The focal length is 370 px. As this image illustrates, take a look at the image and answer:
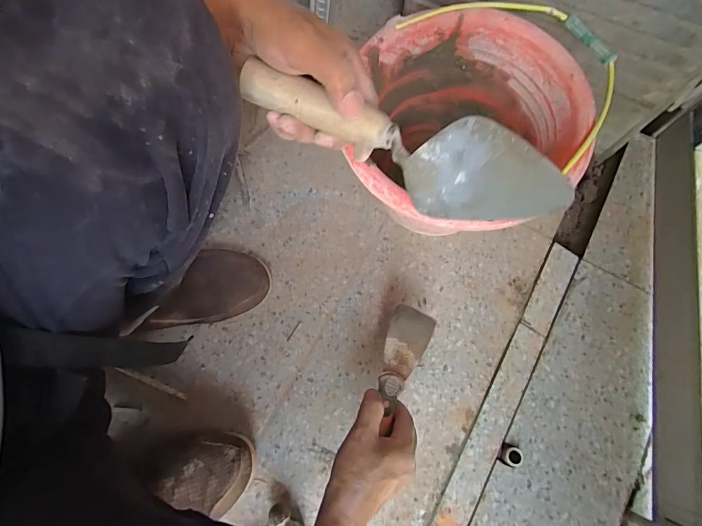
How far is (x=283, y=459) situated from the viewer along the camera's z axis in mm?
495

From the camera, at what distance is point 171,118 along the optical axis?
0.185m

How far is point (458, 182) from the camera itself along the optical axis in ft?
0.940

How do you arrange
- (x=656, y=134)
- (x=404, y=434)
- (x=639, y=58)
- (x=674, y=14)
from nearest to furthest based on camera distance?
1. (x=404, y=434)
2. (x=674, y=14)
3. (x=639, y=58)
4. (x=656, y=134)

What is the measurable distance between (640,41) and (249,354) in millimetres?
667

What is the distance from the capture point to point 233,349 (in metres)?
0.535

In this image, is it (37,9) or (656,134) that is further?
(656,134)

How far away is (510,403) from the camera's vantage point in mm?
527

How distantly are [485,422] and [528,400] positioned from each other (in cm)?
7.3

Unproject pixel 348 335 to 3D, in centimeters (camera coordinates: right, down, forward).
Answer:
(-0.4, 10.6, 54.2)

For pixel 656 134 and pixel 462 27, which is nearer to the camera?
pixel 462 27

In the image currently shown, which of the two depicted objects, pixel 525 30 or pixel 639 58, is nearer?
pixel 525 30

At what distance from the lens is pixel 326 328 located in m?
0.544

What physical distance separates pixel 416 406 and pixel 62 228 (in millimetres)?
458

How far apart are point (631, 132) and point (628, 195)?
0.101 m

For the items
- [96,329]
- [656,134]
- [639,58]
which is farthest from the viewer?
[656,134]

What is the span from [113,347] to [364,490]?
0.258 metres

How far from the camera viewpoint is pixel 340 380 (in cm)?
52.5

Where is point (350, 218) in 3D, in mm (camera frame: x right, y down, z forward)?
(-1, -70, 587)

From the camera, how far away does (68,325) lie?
26.4 centimetres

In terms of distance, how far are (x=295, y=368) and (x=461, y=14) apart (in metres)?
0.506

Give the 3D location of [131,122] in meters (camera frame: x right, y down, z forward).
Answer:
(-0.103, -0.066, 0.175)

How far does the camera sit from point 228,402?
0.515m
